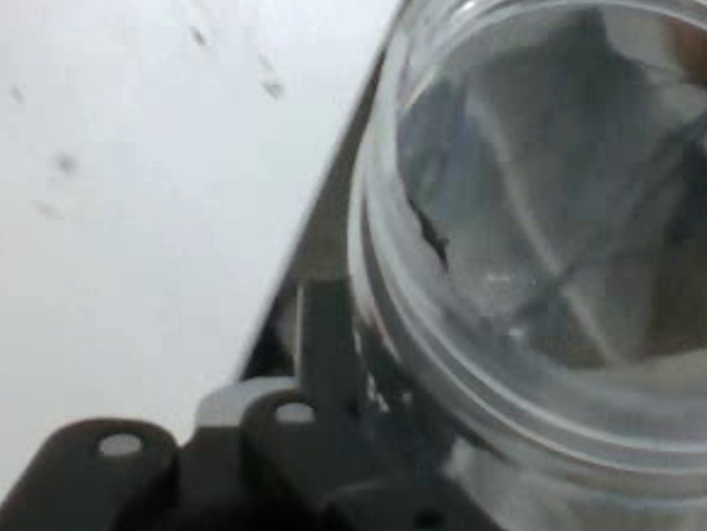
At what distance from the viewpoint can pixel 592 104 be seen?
0.196 meters

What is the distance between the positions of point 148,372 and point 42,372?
49mm

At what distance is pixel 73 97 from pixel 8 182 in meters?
0.047

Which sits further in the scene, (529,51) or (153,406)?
(153,406)

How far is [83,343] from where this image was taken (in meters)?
0.486

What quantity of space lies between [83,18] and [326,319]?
360 mm

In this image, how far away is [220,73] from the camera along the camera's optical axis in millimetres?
574

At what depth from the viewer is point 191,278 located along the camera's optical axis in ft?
1.760

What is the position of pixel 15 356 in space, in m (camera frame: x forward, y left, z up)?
(0.462, 0.106, -0.028)

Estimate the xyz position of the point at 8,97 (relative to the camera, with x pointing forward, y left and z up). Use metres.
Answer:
(0.477, 0.114, 0.055)

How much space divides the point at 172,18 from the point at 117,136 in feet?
0.207

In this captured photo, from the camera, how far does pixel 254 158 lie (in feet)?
1.906

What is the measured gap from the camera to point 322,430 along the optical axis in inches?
5.61

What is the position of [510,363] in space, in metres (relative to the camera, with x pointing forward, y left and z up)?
(0.157, -0.017, -0.010)

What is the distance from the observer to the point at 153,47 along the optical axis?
1.779 ft

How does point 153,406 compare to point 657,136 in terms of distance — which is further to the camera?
point 153,406

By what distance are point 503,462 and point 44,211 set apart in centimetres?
34.4

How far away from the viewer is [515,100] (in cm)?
19.4

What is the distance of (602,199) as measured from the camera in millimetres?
200

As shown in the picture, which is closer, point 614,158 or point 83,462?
point 83,462

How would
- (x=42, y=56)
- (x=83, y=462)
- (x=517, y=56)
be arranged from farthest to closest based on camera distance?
(x=42, y=56) → (x=517, y=56) → (x=83, y=462)

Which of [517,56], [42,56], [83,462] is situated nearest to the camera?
[83,462]
